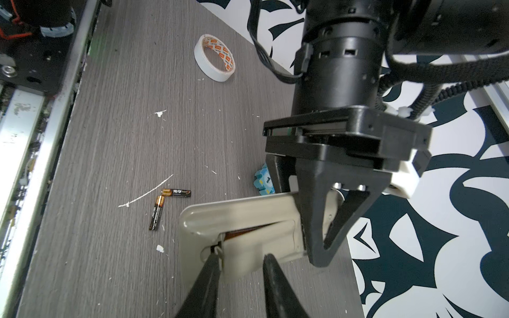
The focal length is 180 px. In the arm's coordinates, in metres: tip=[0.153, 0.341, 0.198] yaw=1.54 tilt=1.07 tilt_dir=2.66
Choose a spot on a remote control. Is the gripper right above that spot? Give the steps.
Remote control: at (242, 217)
Going straight down, the gripper lands at: (222, 261)
Offset right in the picture ~ 0.008 m
Offset up in the picture ~ 0.023 m
Picture right, in the arm's axes = (cos(yaw), sin(yaw)) = (cos(1.54), sin(1.54)) = (0.031, 1.000)
Picture up, in the arm's axes = (-sin(yaw), cos(yaw)) = (-1.000, 0.031)
Move = offset right * picture right + offset up * picture up = 0.008 * (0.031, 1.000) + 0.023 * (-1.000, 0.031) = (-0.023, 0.009) m
New position = tip + move = (0.153, 0.341) + (-0.023, 0.009) = (0.130, 0.350) m
Distance to move = sqrt((-0.023)**2 + 0.009**2) = 0.025 m
Lined up (within 0.02 m)? 0.025 >= 0.02, so no
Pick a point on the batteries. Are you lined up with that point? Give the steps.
Batteries: at (176, 193)
Going straight down, the gripper lands at: (222, 261)
Offset right in the picture ~ 0.022 m (as if seen from straight overhead; perspective puts the point's pixel left of the landing spot)
Offset up in the picture ~ 0.080 m
Picture right, in the arm's axes = (cos(yaw), sin(yaw)) = (cos(1.54), sin(1.54)) = (0.031, 1.000)
Picture up, in the arm's axes = (-sin(yaw), cos(yaw)) = (-1.000, 0.031)
Move = offset right * picture right + offset up * picture up = 0.022 * (0.031, 1.000) + 0.080 * (-1.000, 0.031) = (-0.079, 0.024) m
New position = tip + move = (0.153, 0.341) + (-0.079, 0.024) = (0.074, 0.365) m
Distance to move = sqrt((-0.079)**2 + 0.024**2) = 0.083 m
Lined up (within 0.02 m)? 0.083 >= 0.02, so no
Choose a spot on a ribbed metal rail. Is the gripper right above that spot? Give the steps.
Ribbed metal rail: at (44, 154)
Going straight down, the gripper lands at: (222, 261)
Offset right in the picture ~ -0.126 m
Offset up in the picture ~ 0.096 m
Picture right, in the arm's axes = (cos(yaw), sin(yaw)) = (cos(1.54), sin(1.54)) = (0.031, 1.000)
Picture up, in the arm's axes = (-sin(yaw), cos(yaw)) = (-1.000, 0.031)
Move = offset right * picture right + offset up * picture up = -0.126 * (0.031, 1.000) + 0.096 * (-1.000, 0.031) = (-0.100, -0.123) m
New position = tip + move = (0.153, 0.341) + (-0.100, -0.123) = (0.053, 0.218) m
Distance to move = sqrt((-0.100)**2 + (-0.123)**2) = 0.159 m
Lined up (within 0.02 m)? 0.159 >= 0.02, so no
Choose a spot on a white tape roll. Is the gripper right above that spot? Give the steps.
White tape roll: at (215, 58)
Going straight down, the gripper lands at: (222, 261)
Offset right in the picture ~ 0.060 m (as if seen from straight overhead; perspective puts the point's pixel left of the landing spot)
Offset up in the picture ~ 0.388 m
Picture right, in the arm's axes = (cos(yaw), sin(yaw)) = (cos(1.54), sin(1.54)) = (0.031, 1.000)
Picture up, in the arm's axes = (-sin(yaw), cos(yaw)) = (-1.000, 0.031)
Move = offset right * picture right + offset up * picture up = 0.060 * (0.031, 1.000) + 0.388 * (-1.000, 0.031) = (-0.386, 0.072) m
New position = tip + move = (0.153, 0.341) + (-0.386, 0.072) = (-0.233, 0.413) m
Distance to move = sqrt((-0.386)**2 + 0.072**2) = 0.393 m
Lined up (within 0.02 m)? 0.393 >= 0.02, so no
